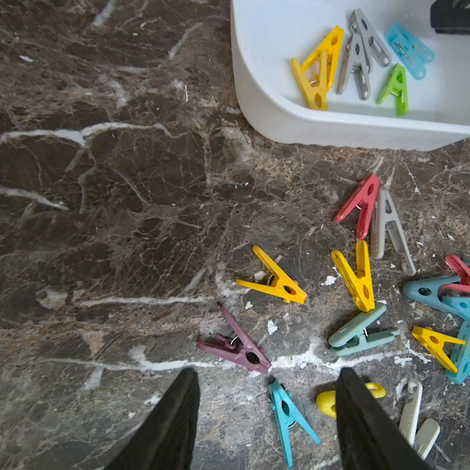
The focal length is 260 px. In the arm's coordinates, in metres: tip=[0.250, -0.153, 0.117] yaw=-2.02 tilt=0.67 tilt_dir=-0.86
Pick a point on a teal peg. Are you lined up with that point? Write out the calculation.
Teal peg: at (290, 414)
Going straight down, the gripper lands at: (223, 327)
Offset right in the picture ≈ 0.049 m
Offset up in the picture ≈ -0.060 m
Picture right, in the arm's axes = (cos(yaw), sin(yaw)) = (cos(-2.02), sin(-2.02)) = (-0.434, -0.901)
Picture up, in the arm's axes = (-sin(yaw), cos(yaw)) = (0.901, -0.434)
Move = offset right × picture right + offset up × picture up = 0.049 × (-0.434, -0.901) + (-0.060) × (0.901, -0.434) = (-0.075, -0.018) m
New position = tip + move = (0.250, -0.153) + (-0.075, -0.018) = (0.175, -0.171) m
Length of the move = √((-0.075)² + (-0.018)²) = 0.077 m
Lined up (within 0.02 m)? 0.077 ≥ 0.02, so no
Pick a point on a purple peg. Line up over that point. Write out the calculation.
Purple peg: at (238, 346)
Going straight down, the gripper lands at: (223, 327)
Offset right in the picture ≈ 0.010 m
Offset up in the picture ≈ -0.012 m
Picture right, in the arm's axes = (cos(yaw), sin(yaw)) = (cos(-2.02), sin(-2.02)) = (-0.434, -0.901)
Picture up, in the arm's axes = (-sin(yaw), cos(yaw)) = (0.901, -0.434)
Move = offset right × picture right + offset up × picture up = 0.010 × (-0.434, -0.901) + (-0.012) × (0.901, -0.434) = (-0.015, -0.004) m
New position = tip + move = (0.250, -0.153) + (-0.015, -0.004) = (0.235, -0.157) m
Length of the move = √((-0.015)² + (-0.004)²) = 0.016 m
Already lined up (within 0.02 m)? 0.016 < 0.02, so yes
